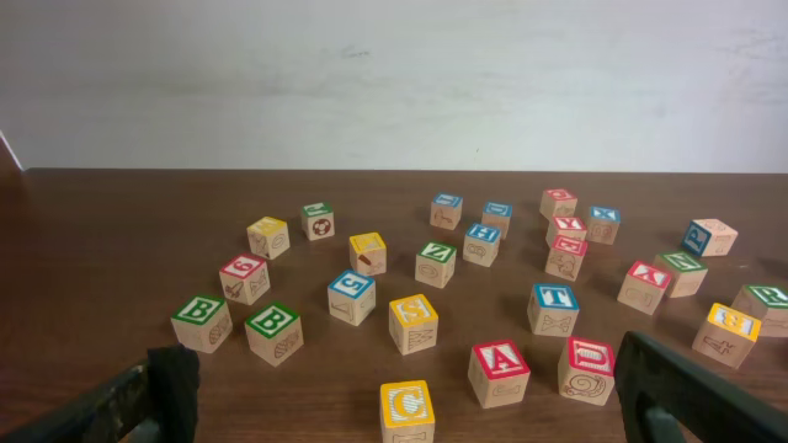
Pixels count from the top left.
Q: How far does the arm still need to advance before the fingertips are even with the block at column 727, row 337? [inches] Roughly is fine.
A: 6 inches
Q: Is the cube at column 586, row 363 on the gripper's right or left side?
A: right
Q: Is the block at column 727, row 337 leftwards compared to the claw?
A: no
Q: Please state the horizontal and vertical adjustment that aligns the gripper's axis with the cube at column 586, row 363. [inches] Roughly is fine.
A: right by 5 inches, down by 5 inches
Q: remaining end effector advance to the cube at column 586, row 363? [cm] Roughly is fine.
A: 13 centimetres
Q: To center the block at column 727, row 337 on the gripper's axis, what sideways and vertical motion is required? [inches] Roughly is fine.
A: right by 10 inches, down by 5 inches
